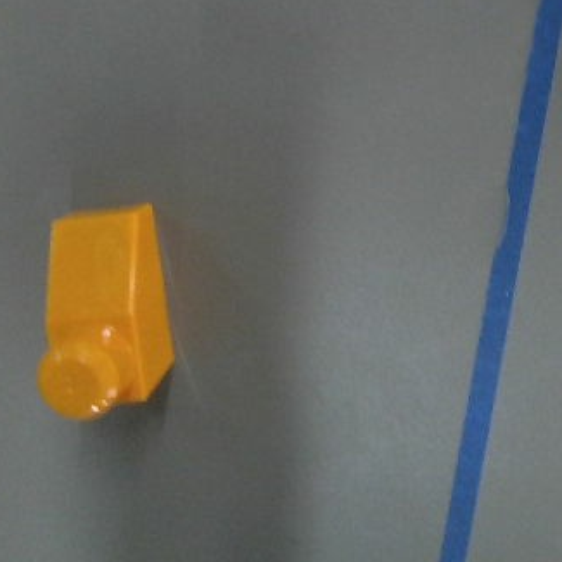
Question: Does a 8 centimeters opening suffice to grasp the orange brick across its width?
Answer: Yes

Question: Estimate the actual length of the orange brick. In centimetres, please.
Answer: 6.7 centimeters

